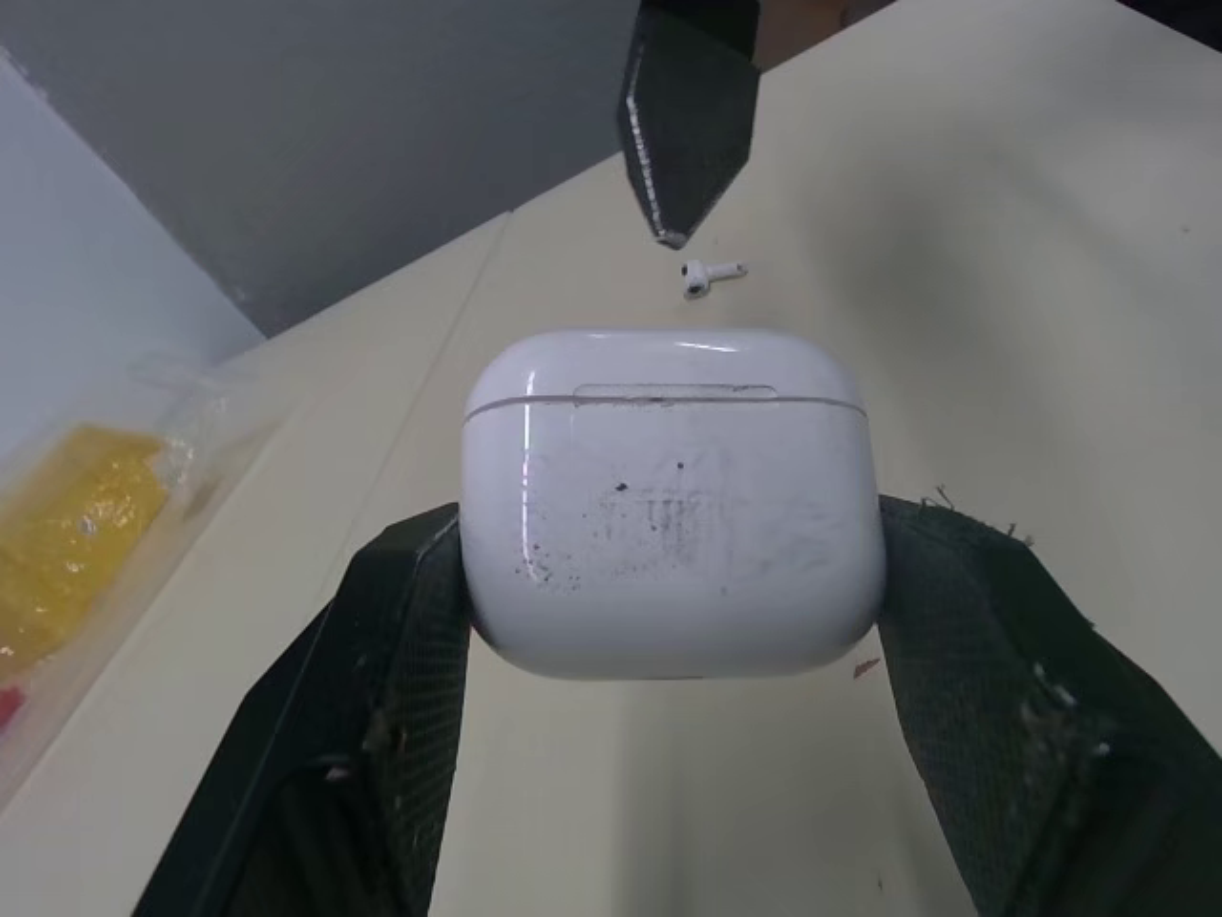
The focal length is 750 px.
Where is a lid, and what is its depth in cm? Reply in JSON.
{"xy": [562, 363], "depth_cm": 9.2}
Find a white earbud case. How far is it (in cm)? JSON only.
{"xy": [673, 497], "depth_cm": 8.5}
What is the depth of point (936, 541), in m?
0.080
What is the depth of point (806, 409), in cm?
8.9
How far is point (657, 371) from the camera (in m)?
0.091
